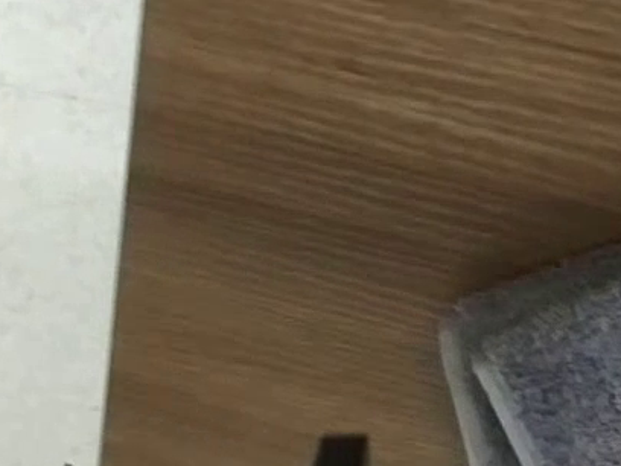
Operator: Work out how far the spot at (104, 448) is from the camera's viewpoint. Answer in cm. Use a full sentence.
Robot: The camera is separated from the spot at (104, 448) by 44.2 cm.
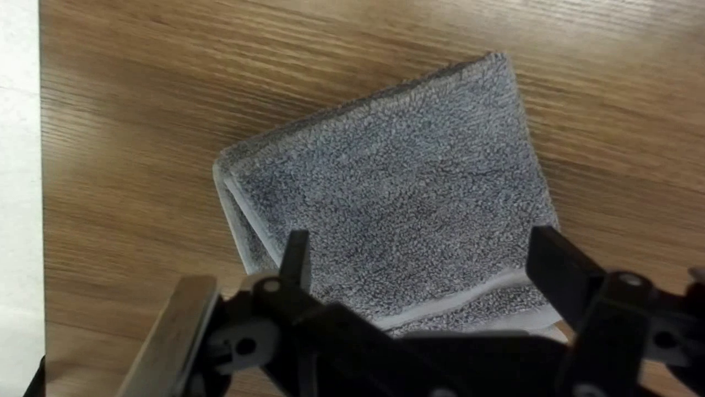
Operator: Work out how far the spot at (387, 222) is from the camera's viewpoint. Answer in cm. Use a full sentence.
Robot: The camera is separated from the spot at (387, 222) by 27.0 cm.
